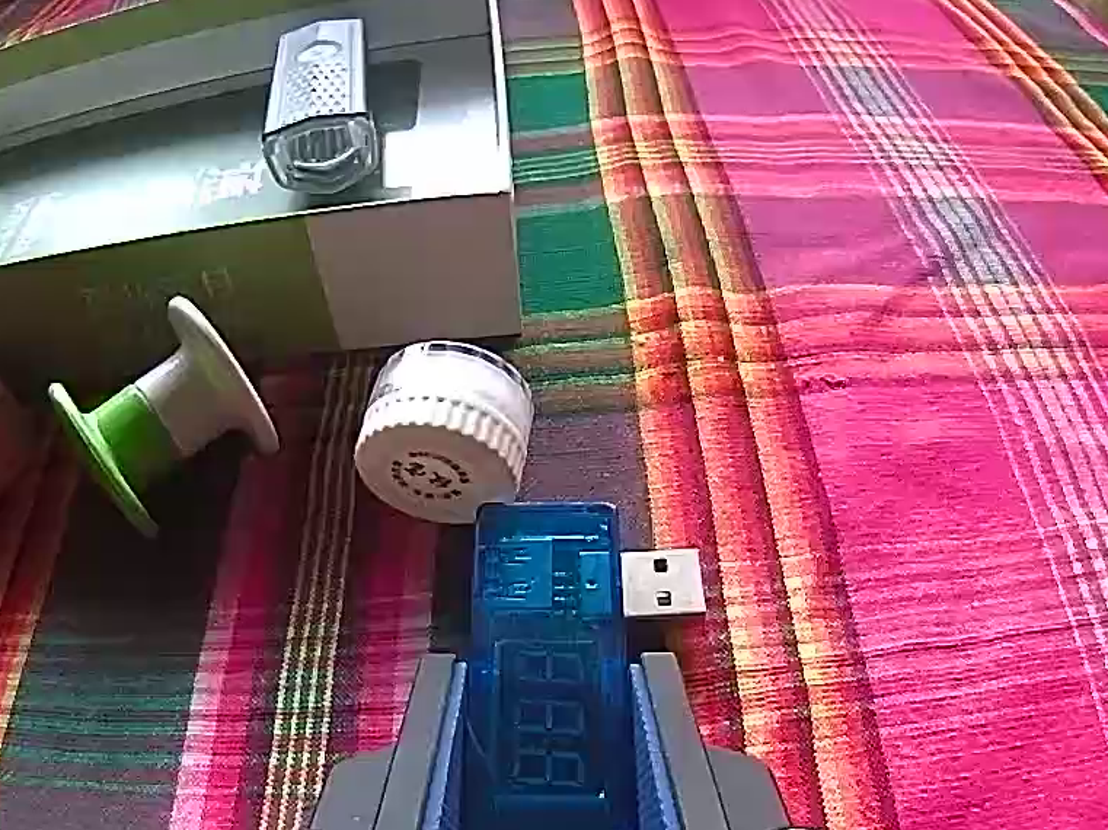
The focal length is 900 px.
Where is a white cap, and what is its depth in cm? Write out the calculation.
Location: (441, 444)
Edges: (420, 519), (472, 347)
Apparent size = √((472 − 420)² + (519 − 347)²) = 180 px
True size ≈ 2.9 cm
Depth = focal length × true size / apparent size = 900 × 2.9 / 180 = 14.5 cm
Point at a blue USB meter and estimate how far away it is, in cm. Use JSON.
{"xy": [546, 706], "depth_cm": 11.7}
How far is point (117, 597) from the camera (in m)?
0.148
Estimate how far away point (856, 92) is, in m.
0.242
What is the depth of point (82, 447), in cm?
13.4
